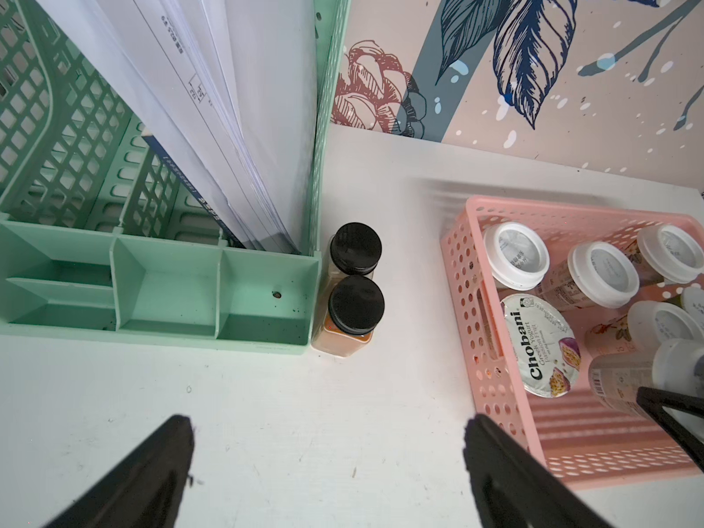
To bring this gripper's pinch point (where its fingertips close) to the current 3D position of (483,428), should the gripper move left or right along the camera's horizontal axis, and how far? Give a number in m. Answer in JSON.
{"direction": "right", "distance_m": 0.046}

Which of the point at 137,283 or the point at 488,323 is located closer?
the point at 137,283

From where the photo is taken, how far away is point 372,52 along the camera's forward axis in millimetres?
383

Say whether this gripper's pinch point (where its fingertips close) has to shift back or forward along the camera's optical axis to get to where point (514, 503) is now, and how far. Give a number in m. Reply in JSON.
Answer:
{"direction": "back", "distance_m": 0.018}

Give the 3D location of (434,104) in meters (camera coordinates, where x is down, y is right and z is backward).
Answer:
(-0.222, 0.120, -0.448)

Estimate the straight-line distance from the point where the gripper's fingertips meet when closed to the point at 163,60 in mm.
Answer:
176

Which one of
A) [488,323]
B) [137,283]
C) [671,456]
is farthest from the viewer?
[671,456]

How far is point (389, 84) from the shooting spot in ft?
1.370

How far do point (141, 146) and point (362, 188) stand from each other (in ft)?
0.941

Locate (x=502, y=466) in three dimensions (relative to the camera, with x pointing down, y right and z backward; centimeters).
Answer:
(4.9, 3.9, -8.1)

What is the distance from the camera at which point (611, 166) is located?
1.860 feet

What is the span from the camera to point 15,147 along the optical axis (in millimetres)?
282

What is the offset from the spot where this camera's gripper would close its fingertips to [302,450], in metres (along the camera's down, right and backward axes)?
(0.112, -0.039, -0.177)

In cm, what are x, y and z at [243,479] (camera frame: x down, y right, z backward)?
(17.4, -9.5, -25.3)

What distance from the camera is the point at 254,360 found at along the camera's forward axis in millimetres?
291

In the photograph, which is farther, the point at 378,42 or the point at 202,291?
the point at 378,42

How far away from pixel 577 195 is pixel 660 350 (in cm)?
29.9

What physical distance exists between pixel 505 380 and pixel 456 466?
0.315ft

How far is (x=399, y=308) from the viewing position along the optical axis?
35.4 centimetres

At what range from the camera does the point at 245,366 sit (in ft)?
0.941

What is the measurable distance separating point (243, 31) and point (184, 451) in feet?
0.712

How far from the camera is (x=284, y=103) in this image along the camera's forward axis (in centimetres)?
26.5

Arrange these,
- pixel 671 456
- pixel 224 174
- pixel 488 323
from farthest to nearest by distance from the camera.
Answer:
pixel 671 456 → pixel 488 323 → pixel 224 174

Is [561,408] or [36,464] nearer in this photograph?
[36,464]

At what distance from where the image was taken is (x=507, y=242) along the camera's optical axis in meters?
0.333

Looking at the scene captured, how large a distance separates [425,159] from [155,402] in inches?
17.50

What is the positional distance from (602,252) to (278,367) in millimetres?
374
